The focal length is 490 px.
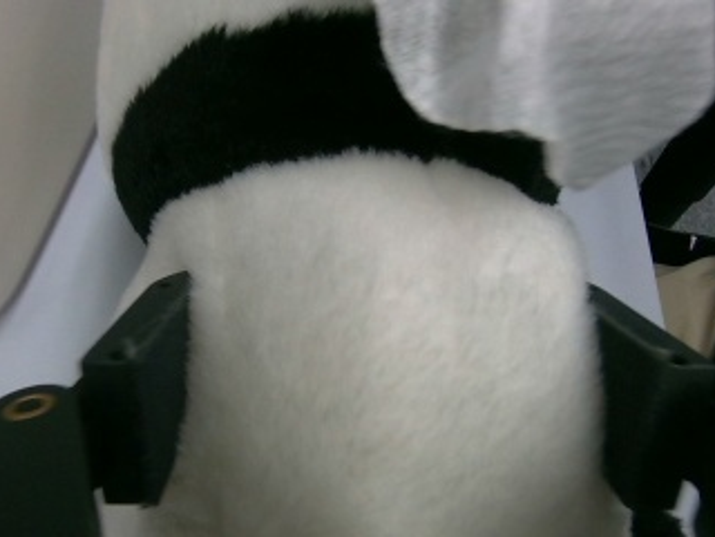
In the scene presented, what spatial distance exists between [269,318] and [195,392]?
1.9 cm

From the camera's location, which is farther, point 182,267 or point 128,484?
point 182,267

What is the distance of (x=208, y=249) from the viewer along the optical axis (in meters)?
0.090

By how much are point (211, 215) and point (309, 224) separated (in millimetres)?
21

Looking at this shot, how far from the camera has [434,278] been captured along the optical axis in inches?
3.17

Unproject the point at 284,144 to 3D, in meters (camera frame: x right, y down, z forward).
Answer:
(-0.015, -0.025, 0.095)

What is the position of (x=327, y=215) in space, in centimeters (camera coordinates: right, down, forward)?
(-0.5, -0.9, 8.4)

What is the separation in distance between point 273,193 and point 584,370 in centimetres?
6.1

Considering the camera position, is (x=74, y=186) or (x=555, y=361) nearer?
(x=555, y=361)

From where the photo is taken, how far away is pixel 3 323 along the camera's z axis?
193 millimetres

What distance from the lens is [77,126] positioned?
21.4cm

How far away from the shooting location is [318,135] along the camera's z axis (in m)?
0.105

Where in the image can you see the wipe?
(544, 68)

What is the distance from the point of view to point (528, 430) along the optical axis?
0.257 feet

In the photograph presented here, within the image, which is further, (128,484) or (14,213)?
(14,213)

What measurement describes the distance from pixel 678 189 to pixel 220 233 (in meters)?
0.509

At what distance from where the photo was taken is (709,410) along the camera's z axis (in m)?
0.070

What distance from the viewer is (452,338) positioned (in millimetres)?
79
